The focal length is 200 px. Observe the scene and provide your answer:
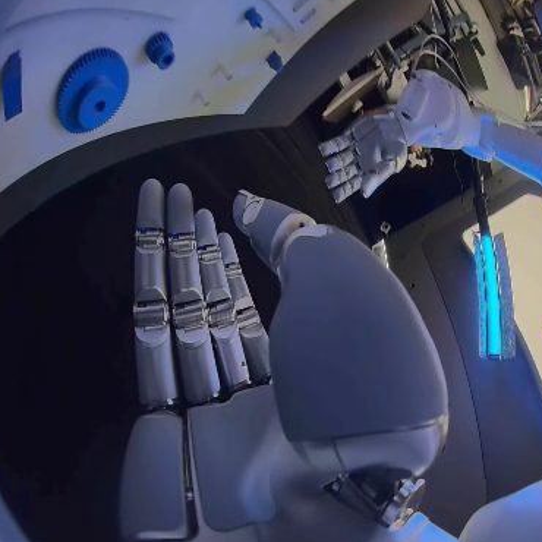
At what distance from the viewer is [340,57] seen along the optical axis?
1.227 feet

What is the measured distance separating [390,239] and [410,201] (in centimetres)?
57.0

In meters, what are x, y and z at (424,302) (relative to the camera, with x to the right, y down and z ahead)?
(1.524, 0.261, 1.593)

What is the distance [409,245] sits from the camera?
7.379 ft

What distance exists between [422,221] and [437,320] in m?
1.516

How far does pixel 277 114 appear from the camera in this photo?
1.756 feet

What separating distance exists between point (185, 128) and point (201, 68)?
11.9 cm

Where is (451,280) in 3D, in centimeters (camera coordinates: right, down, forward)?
(182.1, 8.5, 146.9)

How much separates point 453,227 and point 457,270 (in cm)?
65.8

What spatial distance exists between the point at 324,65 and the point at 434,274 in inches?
84.35

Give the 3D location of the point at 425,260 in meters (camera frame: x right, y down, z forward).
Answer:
(1.813, -0.100, 1.877)

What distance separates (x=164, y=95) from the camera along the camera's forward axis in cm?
17.2

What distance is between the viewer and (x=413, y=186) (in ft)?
7.430

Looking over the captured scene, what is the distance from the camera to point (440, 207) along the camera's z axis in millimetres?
2178

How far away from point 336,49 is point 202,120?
1.076 ft

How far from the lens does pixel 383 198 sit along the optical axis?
8.432 feet

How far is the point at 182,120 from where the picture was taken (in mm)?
257

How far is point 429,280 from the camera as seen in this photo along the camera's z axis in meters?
1.677
